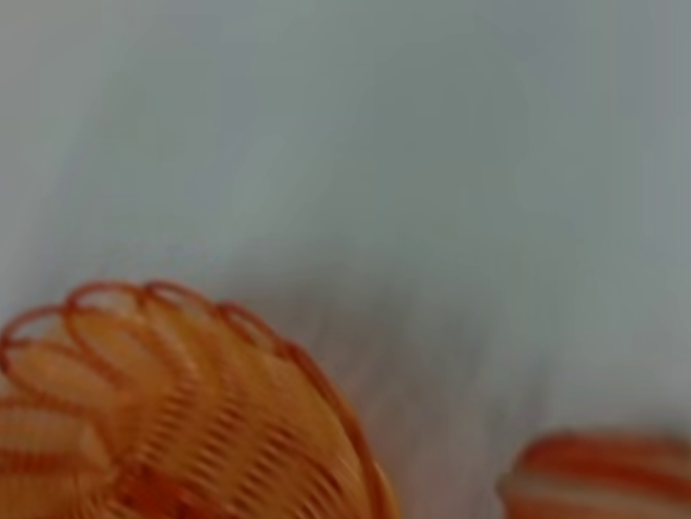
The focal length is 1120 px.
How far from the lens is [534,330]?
346 mm

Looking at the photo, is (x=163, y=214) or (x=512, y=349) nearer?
(x=512, y=349)

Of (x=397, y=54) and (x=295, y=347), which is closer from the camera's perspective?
(x=295, y=347)

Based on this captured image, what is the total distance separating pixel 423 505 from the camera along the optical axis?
34.5cm

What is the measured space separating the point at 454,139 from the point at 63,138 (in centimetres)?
18.4

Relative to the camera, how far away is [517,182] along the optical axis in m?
0.365

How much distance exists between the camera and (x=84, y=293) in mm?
391

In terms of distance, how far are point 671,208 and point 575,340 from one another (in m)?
0.049

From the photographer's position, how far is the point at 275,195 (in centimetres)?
41.2

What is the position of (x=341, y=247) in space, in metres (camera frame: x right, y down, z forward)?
(-0.001, -0.004, 0.390)

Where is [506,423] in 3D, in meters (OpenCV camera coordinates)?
(0.049, 0.049, 0.340)

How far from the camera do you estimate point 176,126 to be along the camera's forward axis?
448 millimetres

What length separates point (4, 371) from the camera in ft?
1.304

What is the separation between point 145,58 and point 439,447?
0.220 meters

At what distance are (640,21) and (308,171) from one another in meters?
0.127

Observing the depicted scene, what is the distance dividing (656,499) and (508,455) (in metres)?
0.061

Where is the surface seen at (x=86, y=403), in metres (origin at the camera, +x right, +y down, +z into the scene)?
(-0.092, 0.051, 0.404)

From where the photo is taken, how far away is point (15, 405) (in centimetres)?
40.0

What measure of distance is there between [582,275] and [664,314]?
0.028m

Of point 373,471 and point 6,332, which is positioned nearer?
point 373,471

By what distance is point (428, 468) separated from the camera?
348 mm
